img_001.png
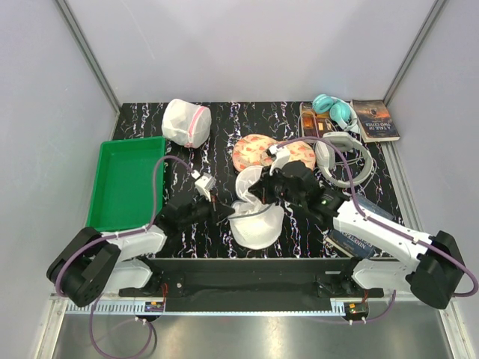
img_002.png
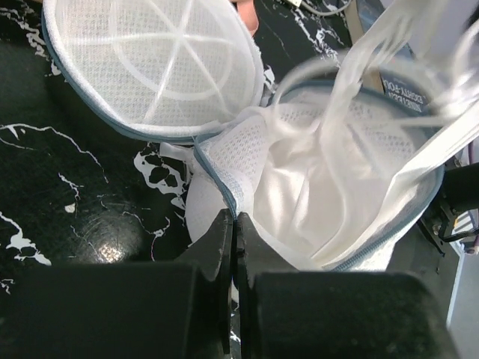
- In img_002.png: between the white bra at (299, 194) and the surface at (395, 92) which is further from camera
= surface at (395, 92)
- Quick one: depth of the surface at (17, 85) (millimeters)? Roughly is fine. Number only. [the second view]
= 183
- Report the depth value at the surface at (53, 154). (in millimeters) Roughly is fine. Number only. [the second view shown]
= 183
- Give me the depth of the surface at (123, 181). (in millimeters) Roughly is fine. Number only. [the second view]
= 201
